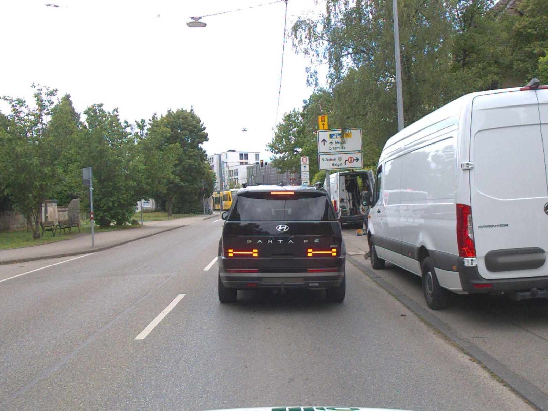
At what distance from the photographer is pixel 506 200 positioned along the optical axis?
6.03 m

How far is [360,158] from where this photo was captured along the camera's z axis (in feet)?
81.8

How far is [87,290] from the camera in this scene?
10071 millimetres

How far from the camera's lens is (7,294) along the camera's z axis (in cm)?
1018

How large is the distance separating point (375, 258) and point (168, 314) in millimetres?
5978

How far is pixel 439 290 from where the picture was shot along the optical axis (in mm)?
7306

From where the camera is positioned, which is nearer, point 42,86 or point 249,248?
point 249,248

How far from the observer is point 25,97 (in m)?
23.2

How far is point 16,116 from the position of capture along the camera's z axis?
76.7 ft

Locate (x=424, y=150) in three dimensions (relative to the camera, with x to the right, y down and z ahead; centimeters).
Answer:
(214, -74, 783)

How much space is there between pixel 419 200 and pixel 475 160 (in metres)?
1.96

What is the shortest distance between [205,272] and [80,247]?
11.1 metres

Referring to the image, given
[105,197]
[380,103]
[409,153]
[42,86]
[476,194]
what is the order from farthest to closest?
1. [105,197]
2. [42,86]
3. [380,103]
4. [409,153]
5. [476,194]

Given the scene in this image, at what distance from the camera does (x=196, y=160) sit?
6196 centimetres

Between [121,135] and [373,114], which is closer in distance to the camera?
[373,114]

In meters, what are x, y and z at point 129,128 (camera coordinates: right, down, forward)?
(-9.17, -4.66, 35.31)

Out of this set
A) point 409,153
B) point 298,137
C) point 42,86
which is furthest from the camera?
point 298,137

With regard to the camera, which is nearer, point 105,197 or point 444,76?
point 444,76

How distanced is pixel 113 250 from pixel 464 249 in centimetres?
1624

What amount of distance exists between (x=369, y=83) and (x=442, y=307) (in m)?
16.4

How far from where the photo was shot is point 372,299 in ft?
27.6

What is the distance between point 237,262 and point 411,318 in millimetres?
2394

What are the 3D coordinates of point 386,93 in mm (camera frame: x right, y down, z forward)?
(4331, -4092, 21146)
